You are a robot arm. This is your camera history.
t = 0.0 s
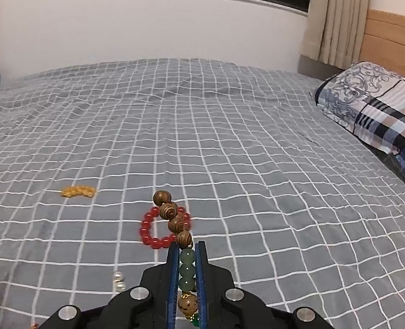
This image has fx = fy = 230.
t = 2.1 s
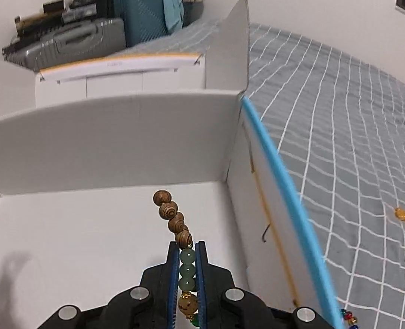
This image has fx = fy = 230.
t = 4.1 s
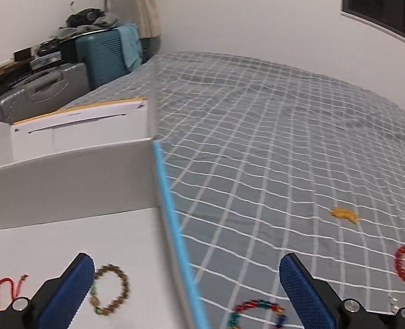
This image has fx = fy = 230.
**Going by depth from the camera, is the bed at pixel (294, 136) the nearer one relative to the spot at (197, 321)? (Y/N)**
N.

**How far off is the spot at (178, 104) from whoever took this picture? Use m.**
0.729

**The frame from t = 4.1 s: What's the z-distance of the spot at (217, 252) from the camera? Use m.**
0.286

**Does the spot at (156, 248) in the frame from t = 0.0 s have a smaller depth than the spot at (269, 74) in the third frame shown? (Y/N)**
Y.

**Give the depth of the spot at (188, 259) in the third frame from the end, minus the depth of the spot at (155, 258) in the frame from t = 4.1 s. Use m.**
-0.173

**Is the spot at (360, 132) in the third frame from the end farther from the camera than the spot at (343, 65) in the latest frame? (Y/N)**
N.

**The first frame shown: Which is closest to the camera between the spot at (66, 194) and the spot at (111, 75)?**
spot at (66, 194)

